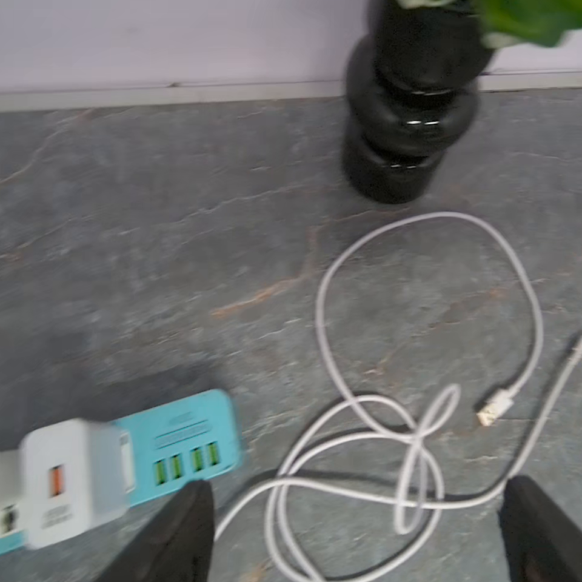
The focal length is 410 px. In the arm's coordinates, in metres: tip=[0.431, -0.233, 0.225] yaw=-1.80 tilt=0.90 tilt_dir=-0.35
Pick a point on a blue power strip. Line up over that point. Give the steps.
Blue power strip: at (180, 438)
Where the gripper would land: (305, 478)
Error right in the image ≈ -0.080 m
Error up in the image ≈ 0.022 m
Image right, in the arm's axes = (cos(yaw), sin(yaw)) = (cos(-1.80), sin(-1.80)) = (-0.227, -0.974)
Image up, in the arm's axes = (-sin(yaw), cos(yaw)) = (0.974, -0.227)
Move = error right × image right + error up × image up = -0.080 × (-0.227, -0.974) + 0.022 × (0.974, -0.227) = (0.040, 0.073) m
Goal = tip + move = (0.431, -0.233) + (0.040, 0.073) = (0.471, -0.160) m
Distance to move = √(0.040² + 0.073²) = 0.083 m
Lined up to begin with (within 0.02 m)? 0.083 ≥ 0.02, so no
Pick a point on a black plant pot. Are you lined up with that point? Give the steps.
Black plant pot: at (418, 59)
Where the gripper would land: (305, 478)
Error right in the image ≈ 0.052 m
Error up in the image ≈ 0.214 m
Image right, in the arm's axes = (cos(yaw), sin(yaw)) = (cos(-1.80), sin(-1.80)) = (-0.227, -0.974)
Image up, in the arm's axes = (-sin(yaw), cos(yaw)) = (0.974, -0.227)
Move = error right × image right + error up × image up = 0.052 × (-0.227, -0.974) + 0.214 × (0.974, -0.227) = (0.197, -0.099) m
Goal = tip + move = (0.431, -0.233) + (0.197, -0.099) = (0.628, -0.332) m
Distance to move = √(0.197² + (-0.099)²) = 0.220 m
Lined up (within 0.02 m)? 0.220 ≥ 0.02, so no
